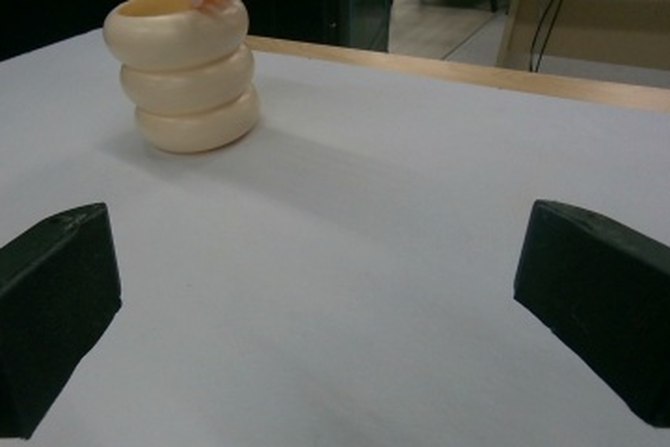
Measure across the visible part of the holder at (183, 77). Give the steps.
Real span ≈ 9.5 cm
Edge pixels: (122, 80), (254, 68)
Span in the image = √((254 - 122)² + (80 - 68)²) = 133 px
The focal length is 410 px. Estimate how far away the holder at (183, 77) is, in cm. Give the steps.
Depth = focal length × real span / span in the image = 410 × 9.5 / 133 = 29.3 cm
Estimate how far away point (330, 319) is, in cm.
18.9
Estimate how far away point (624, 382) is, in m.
0.070
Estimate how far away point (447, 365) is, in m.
0.165
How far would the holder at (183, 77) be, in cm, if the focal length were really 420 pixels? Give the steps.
Depth = focal length × real span / span in the image = 420 × 9.5 / 133 = 30.0 cm
